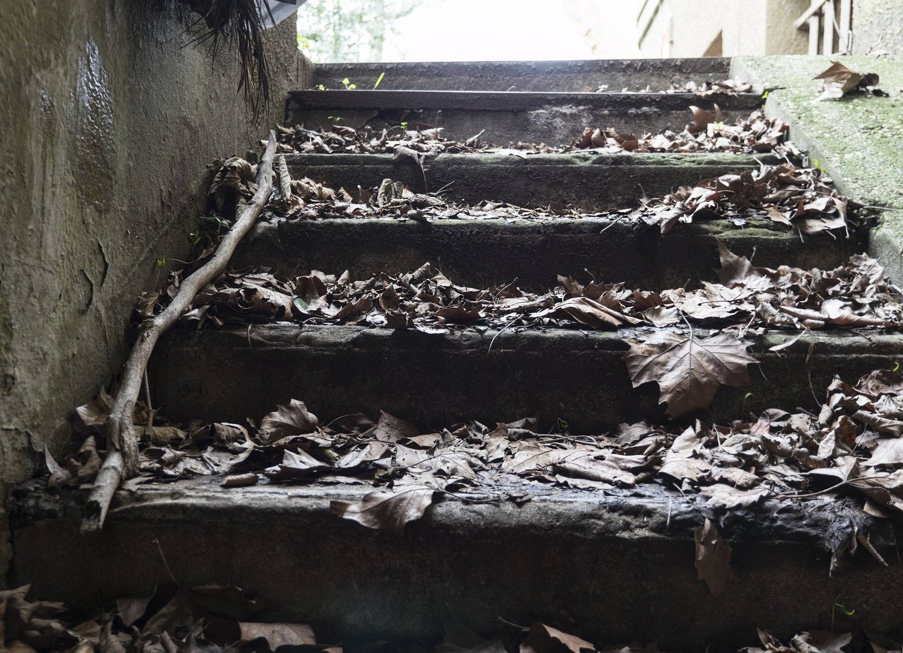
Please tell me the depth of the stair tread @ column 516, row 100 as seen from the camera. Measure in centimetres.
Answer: Close to 188.3 centimetres.
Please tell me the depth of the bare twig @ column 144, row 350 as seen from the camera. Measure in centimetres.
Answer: Close to 103.5 centimetres.
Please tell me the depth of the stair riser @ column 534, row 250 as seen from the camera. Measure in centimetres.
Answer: Close to 131.5 centimetres.
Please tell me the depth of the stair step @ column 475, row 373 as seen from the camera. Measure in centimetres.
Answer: Close to 109.1 centimetres.
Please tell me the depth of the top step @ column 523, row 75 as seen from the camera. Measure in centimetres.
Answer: Close to 216.5 centimetres.
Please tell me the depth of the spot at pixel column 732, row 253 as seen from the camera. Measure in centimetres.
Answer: Close to 129.2 centimetres.
